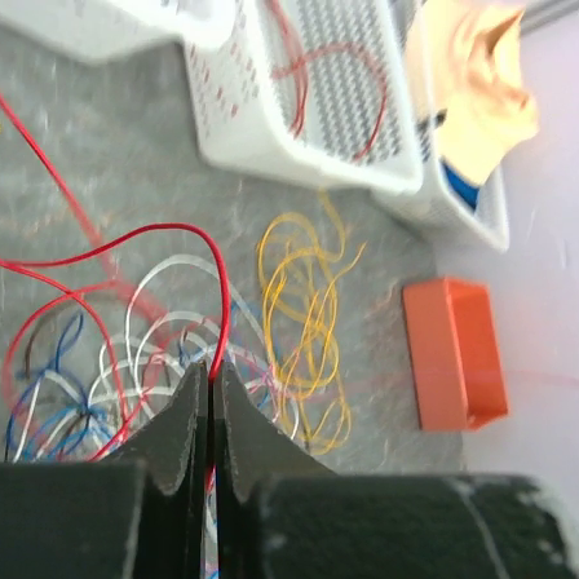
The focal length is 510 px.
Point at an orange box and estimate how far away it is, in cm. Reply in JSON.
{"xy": [452, 345], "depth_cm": 63.1}
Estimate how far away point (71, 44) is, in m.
0.330
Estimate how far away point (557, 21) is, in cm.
74.6
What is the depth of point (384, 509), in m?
0.031
